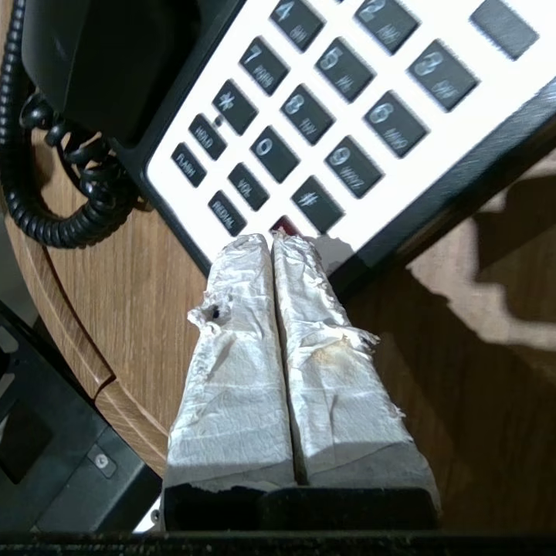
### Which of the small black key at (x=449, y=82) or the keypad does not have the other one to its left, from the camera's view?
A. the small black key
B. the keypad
B. the keypad

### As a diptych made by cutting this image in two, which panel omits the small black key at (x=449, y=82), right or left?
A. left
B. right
A. left

